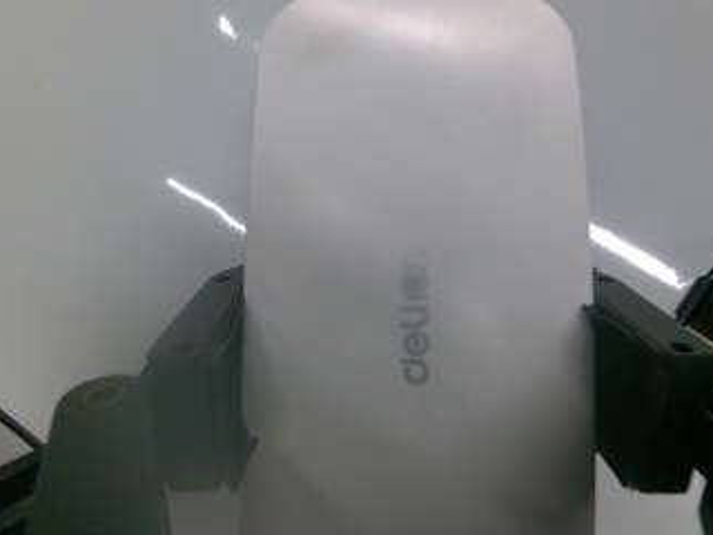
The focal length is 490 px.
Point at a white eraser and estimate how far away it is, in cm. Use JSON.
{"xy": [420, 290], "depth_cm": 7.6}
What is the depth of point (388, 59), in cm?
8.4
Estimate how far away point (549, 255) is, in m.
0.078
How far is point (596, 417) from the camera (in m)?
0.079
